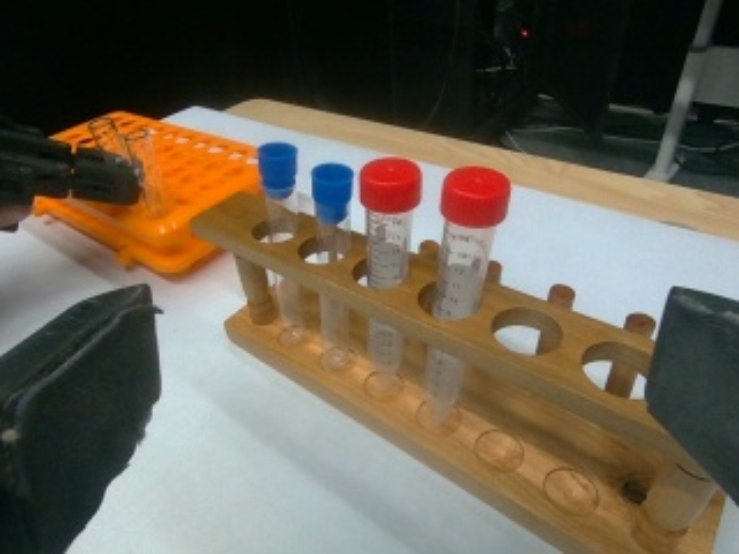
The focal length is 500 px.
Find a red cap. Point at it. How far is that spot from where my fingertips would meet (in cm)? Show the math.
Where the fingertips would meet: at (389, 305), depth ≈ 11.2 cm
Red cap: at (474, 199), depth ≈ 14.7 cm
Ahead = object depth - fingertip depth = 14.7 - 11.2 = 3.5 cm
Right of the fingertips ≈ 2.8 cm
Down from the fingertips ≈ -2.9 cm
Straight-line distance = sqrt(ahead^2 + right^2 + down^2) = sqrt(3.5^2 + 2.8^2 + (-2.9)^2) = 5.3 cm
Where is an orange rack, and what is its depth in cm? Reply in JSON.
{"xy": [206, 165], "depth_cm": 38.5}
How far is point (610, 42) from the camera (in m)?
1.42
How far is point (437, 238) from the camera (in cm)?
36.0
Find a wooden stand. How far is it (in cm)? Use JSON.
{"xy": [553, 446], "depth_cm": 20.8}
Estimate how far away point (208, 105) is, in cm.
151.7
